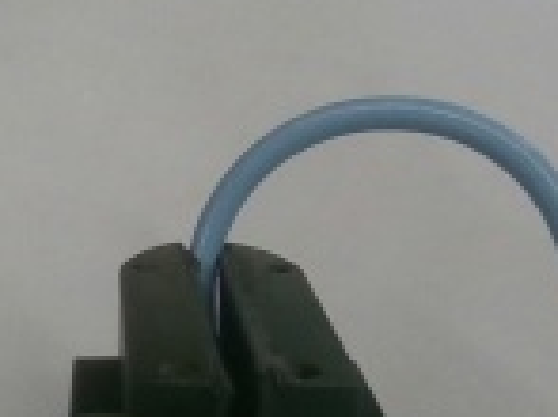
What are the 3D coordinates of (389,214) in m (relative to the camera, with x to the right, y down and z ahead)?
(0.022, 0.001, 0.180)

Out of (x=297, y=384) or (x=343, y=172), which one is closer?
(x=297, y=384)

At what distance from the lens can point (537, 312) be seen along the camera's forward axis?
0.574ft

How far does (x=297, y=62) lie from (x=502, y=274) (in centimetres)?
6.4

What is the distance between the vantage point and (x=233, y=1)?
200mm

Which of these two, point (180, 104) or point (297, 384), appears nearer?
point (297, 384)

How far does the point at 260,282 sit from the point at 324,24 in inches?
4.52

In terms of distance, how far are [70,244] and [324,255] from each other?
0.172ft

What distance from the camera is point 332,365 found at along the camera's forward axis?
3.16 inches

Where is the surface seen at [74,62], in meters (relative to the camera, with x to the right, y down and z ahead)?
(-0.047, -0.033, 0.186)

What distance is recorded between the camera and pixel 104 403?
8.1 cm

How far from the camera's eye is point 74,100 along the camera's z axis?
182 mm

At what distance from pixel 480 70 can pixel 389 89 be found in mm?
22

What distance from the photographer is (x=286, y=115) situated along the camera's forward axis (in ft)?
0.617

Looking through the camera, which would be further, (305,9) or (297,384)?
(305,9)

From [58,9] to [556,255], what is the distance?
0.401 feet

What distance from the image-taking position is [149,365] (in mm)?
78

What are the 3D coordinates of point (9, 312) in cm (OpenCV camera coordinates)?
(-5.3, 2.1, 15.7)

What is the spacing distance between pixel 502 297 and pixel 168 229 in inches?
2.70

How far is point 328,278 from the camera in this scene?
171mm

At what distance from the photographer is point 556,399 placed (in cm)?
16.7
